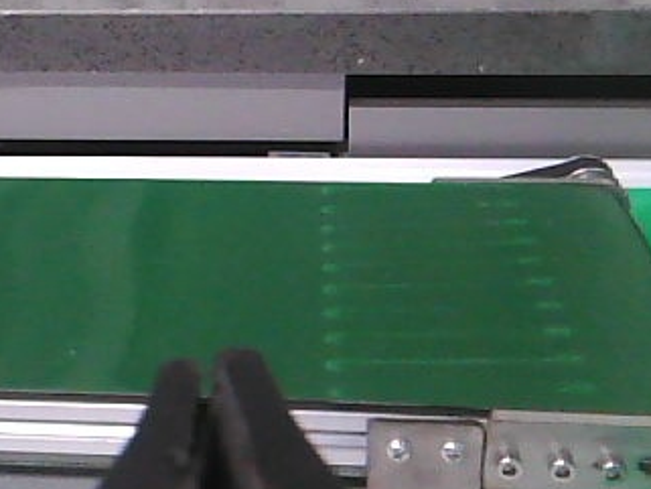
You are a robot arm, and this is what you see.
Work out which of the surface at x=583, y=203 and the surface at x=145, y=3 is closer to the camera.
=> the surface at x=583, y=203
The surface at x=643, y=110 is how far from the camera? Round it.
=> about 61cm
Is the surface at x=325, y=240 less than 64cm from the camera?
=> yes
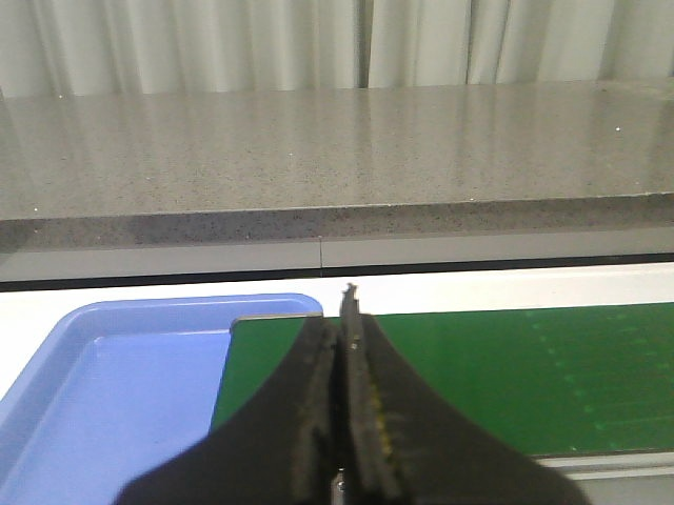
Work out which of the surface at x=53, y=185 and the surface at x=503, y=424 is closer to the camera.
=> the surface at x=503, y=424
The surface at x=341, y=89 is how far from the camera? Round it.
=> about 113cm
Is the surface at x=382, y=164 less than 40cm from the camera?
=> no
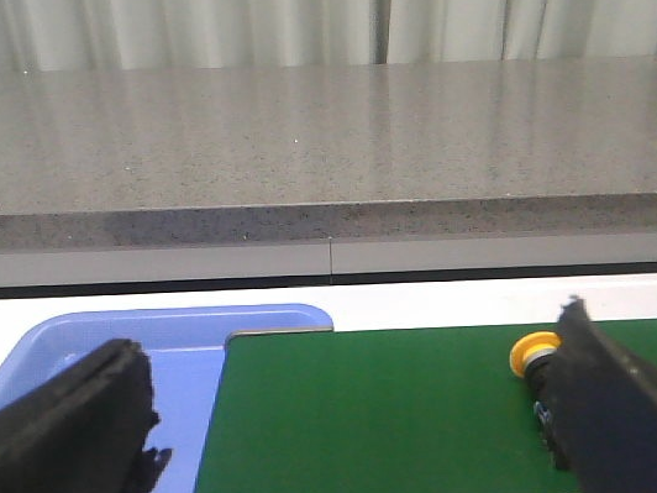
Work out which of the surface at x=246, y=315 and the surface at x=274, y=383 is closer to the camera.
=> the surface at x=274, y=383
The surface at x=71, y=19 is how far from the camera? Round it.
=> about 109cm
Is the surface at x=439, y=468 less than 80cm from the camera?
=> yes
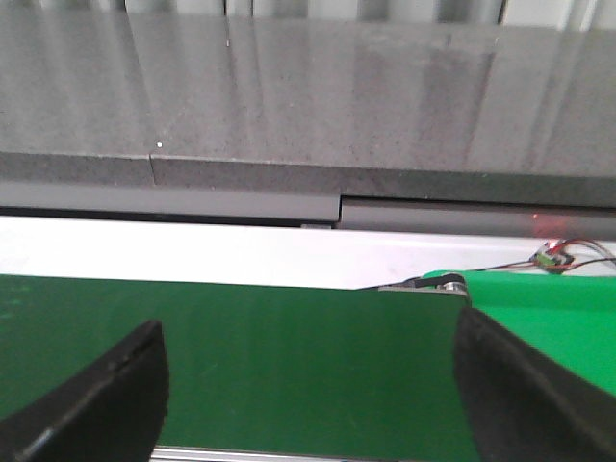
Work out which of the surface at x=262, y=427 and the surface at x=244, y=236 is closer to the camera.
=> the surface at x=262, y=427
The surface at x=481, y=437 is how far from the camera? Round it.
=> about 10cm
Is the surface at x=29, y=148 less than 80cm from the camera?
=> yes
